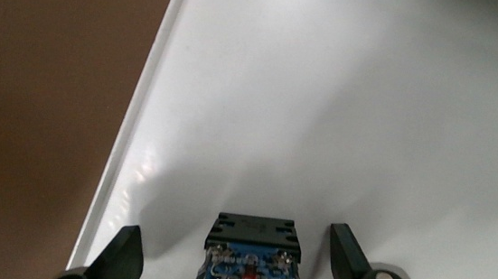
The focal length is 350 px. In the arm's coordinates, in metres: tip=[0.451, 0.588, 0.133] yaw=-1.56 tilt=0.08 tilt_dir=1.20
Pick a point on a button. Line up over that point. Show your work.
Button: pixel (249, 262)
Going straight down, the gripper lands at: (235, 233)
Gap right in the picture ~ 0.010 m
Gap up in the picture ~ 0.005 m (measured parallel to the ground, though from here the point appears below the landing spot)
Picture right, in the arm's axes = (cos(yaw), sin(yaw)) = (cos(-1.56), sin(-1.56)) = (0.011, -1.000)
Picture up, in the arm's axes = (-sin(yaw), cos(yaw)) = (1.000, 0.011)
Move = gap right * picture right + gap up * picture up = 0.010 * (0.011, -1.000) + 0.005 * (1.000, 0.011) = (0.005, -0.010) m
Target = tip + move = (0.451, 0.588) + (0.005, -0.010) = (0.456, 0.578) m
Distance to move = sqrt(0.005**2 + (-0.010)**2) = 0.011 m
Lined up already (within 0.02 m)? 0.011 < 0.02, so yes
